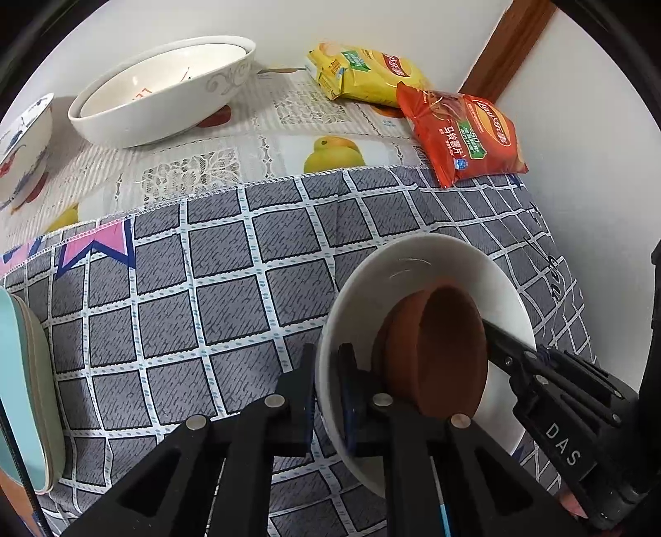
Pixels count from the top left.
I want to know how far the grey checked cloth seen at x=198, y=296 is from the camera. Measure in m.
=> That's 0.132 m.
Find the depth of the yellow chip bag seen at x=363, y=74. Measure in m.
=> I'd estimate 0.200 m.
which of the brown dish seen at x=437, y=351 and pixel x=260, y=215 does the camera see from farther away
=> It would be pixel x=260, y=215.
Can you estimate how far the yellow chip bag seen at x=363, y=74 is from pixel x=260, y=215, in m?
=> Roughly 0.205 m.
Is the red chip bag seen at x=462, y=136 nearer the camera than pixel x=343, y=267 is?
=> no
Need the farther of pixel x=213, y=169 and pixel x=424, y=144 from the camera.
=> pixel x=424, y=144
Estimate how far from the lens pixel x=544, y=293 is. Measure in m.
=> Approximately 0.178 m.
